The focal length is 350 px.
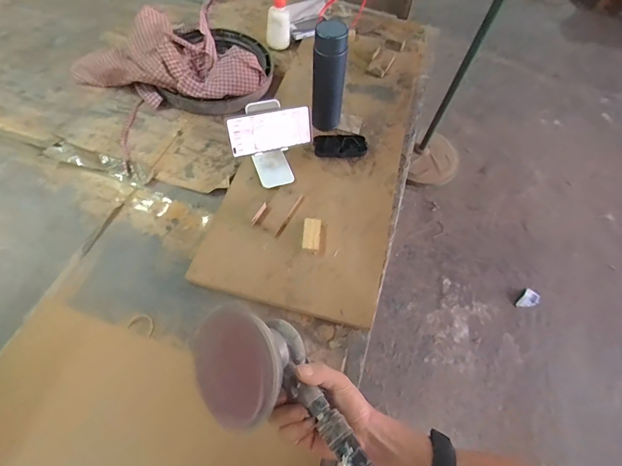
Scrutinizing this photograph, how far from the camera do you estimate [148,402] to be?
0.491 metres

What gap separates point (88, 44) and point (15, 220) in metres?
0.542

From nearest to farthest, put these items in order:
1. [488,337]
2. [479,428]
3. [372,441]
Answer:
[372,441] → [479,428] → [488,337]

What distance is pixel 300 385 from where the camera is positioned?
35.0 cm

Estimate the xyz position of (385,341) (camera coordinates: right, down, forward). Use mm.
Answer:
(314, 461, 1462)

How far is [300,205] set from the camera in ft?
2.162

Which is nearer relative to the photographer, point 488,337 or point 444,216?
point 488,337

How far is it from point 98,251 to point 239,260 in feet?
0.810

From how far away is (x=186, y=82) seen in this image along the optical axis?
0.747 metres

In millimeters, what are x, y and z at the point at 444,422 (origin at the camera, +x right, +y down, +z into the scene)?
(518, 734, 1339)

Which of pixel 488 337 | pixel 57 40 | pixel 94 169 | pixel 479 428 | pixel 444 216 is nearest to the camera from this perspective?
pixel 94 169

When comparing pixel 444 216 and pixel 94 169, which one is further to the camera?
pixel 444 216

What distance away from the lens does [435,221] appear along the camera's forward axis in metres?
1.699

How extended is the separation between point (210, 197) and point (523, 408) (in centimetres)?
136.2

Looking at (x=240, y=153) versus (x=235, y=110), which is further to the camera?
(x=235, y=110)

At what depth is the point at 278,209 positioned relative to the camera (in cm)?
64.9

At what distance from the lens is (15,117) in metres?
0.748

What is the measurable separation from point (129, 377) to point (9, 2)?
1182 mm

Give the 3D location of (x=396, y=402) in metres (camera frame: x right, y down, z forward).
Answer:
(0.339, 0.677, 1.378)

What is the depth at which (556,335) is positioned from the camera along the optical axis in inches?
59.40

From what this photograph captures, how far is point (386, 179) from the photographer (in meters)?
0.742

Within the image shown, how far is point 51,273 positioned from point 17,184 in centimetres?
22.2

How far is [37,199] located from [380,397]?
1261mm
